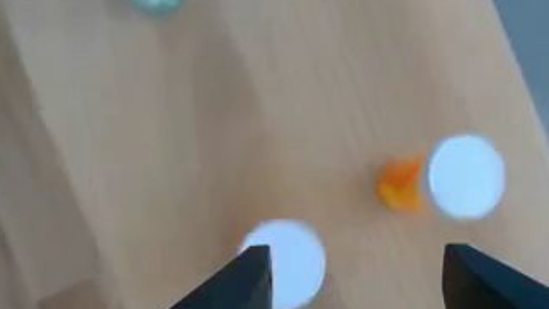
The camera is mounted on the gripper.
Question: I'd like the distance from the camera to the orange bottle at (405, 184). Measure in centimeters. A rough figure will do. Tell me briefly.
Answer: The orange bottle at (405, 184) has a depth from the camera of 21 cm.

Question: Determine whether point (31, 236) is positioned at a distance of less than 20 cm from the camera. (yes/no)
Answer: No.

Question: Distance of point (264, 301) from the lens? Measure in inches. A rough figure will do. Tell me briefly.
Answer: Measured from the camera, point (264, 301) is 4 in away.

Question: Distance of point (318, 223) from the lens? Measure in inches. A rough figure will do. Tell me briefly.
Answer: From where the picture was taken, point (318, 223) is about 9 in away.

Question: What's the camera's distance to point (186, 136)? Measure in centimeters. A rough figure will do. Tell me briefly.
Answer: Relative to the camera, point (186, 136) sits at a depth of 22 cm.

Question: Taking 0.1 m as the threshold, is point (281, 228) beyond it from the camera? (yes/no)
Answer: Yes.

